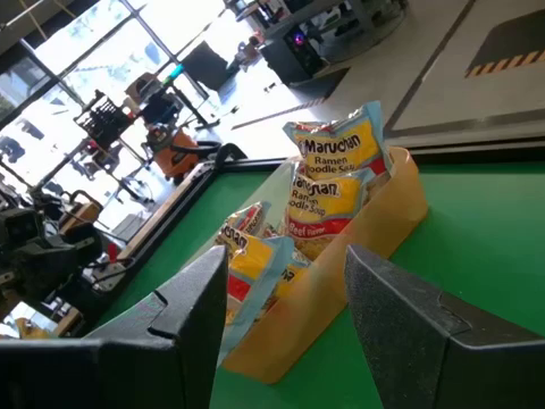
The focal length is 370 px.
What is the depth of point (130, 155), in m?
4.074
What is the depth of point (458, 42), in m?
2.528
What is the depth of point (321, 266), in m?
0.335
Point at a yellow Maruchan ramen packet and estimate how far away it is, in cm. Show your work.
Position in the image: (342, 145)
Endpoints: (302, 154), (383, 137)
Size in pixels = sqrt((383 - 302)^2 + (154 - 137)^2) = 83 px
Real size ≈ 9.4 cm
Depth = focal length * real size / size in pixels = 370 * 9.4 / 83 = 41.9 cm
